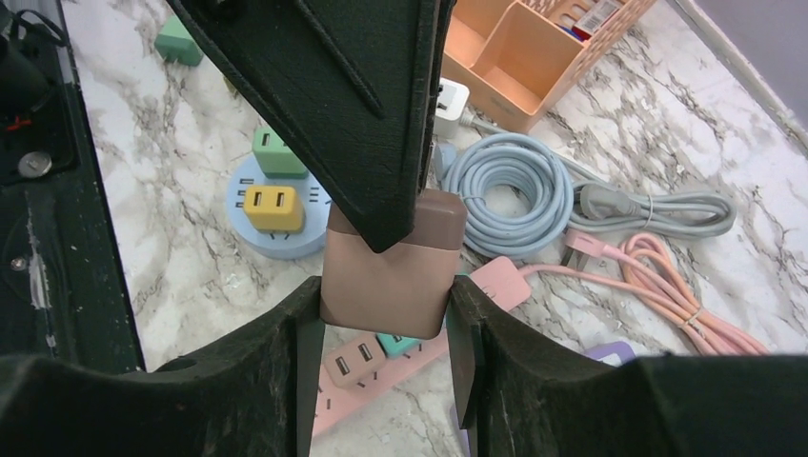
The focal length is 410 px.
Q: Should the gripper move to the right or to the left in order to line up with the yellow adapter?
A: Left.
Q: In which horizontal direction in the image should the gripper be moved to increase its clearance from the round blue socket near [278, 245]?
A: Right.
